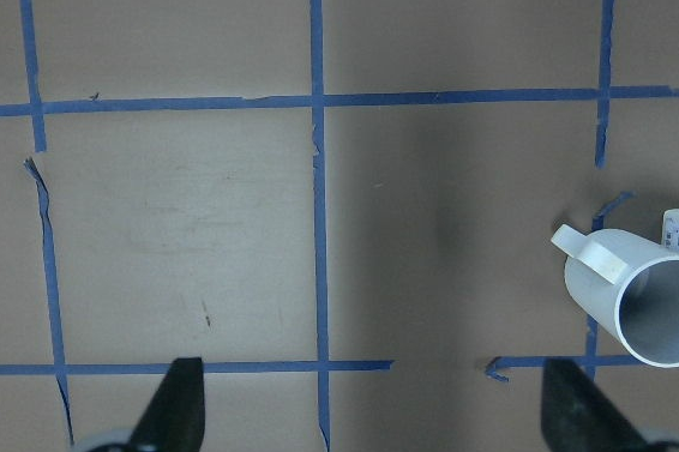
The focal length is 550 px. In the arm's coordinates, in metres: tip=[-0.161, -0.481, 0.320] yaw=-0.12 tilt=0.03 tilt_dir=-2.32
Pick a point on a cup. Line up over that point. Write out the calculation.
Cup: pixel (643, 290)
Where the gripper would land: (347, 189)
Error right in the picture ≈ 0.255 m
Error up in the picture ≈ -0.090 m
Picture right, in the arm's axes = (cos(yaw), sin(yaw)) = (cos(-0.12), sin(-0.12)) = (0.993, -0.120)
Picture up, in the arm's axes = (-sin(yaw), cos(yaw)) = (0.120, 0.993)
Move = error right × picture right + error up × picture up = 0.255 × (0.993, -0.120) + (-0.090) × (0.120, 0.993) = (0.242, -0.120) m
New position = tip + move = (-0.161, -0.481) + (0.242, -0.120) = (0.081, -0.601) m
Length of the move = √(0.242² + (-0.120)²) = 0.270 m
Lined up before moving (within 0.02 m)? 0.270 ≥ 0.02, so no
